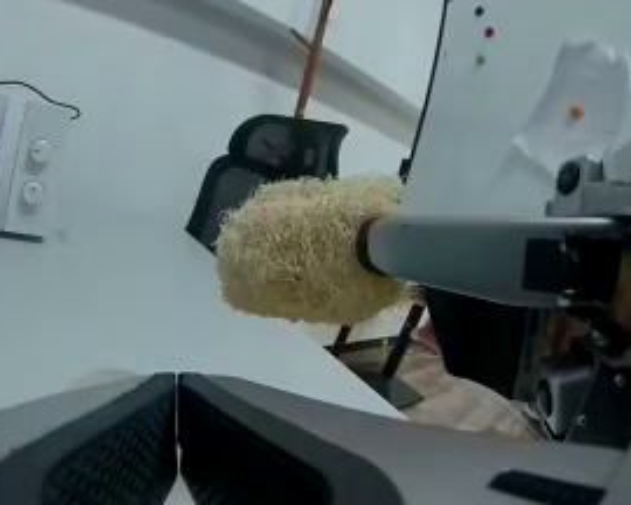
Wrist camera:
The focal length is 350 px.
**camera to point (92, 192) distance pls
1: 90 centimeters 2: 162 centimeters 3: 28 centimeters 4: 50 centimeters**
1

**Need depth of point (410, 389) from the camera.
1: 208 centimeters 2: 117 centimeters**
1

**Let me check the distance from point (410, 389) to point (92, 192).
1: 769 centimeters 2: 1532 centimeters 3: 194 centimeters 4: 386 centimeters**
3

**At what distance from the camera does point (199, 248) appear?
1: 169 centimeters 2: 344 centimeters 3: 699 centimeters 4: 83 centimeters**
4

**Find the depth of point (260, 75).
1: 118 centimeters 2: 69 centimeters 3: 202 centimeters 4: 40 centimeters**
1

